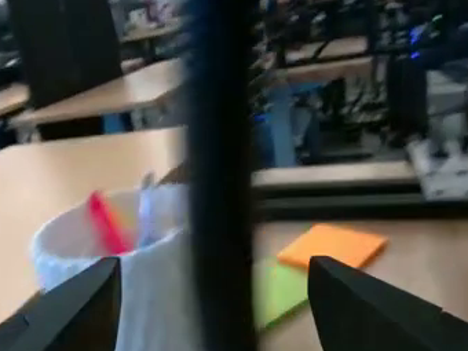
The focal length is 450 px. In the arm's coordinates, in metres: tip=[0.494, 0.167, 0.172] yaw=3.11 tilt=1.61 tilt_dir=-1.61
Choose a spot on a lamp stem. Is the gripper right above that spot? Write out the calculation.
Lamp stem: pixel (219, 196)
Going straight down, the gripper lands at: (221, 276)
Gap right in the picture ≈ 0.003 m
Gap up in the picture ≈ -0.005 m, ignoring height (the point only appears above the landing spot because of the viewpoint)
Picture right, in the arm's axes = (cos(yaw), sin(yaw)) = (cos(3.11), sin(3.11)) = (-1.000, 0.032)
Picture up, in the arm's axes = (-sin(yaw), cos(yaw)) = (-0.032, -1.000)
Move = gap right × picture right + gap up × picture up = 0.003 × (-1.000, 0.032) + (-0.005) × (-0.032, -1.000) = (-0.003, 0.005) m
New position = tip + move = (0.494, 0.167) + (-0.003, 0.005) = (0.491, 0.172) m
Distance to move = √((-0.003)² + 0.005²) = 0.006 m
Lined up (within 0.02 m)? 0.006 < 0.02, so yes
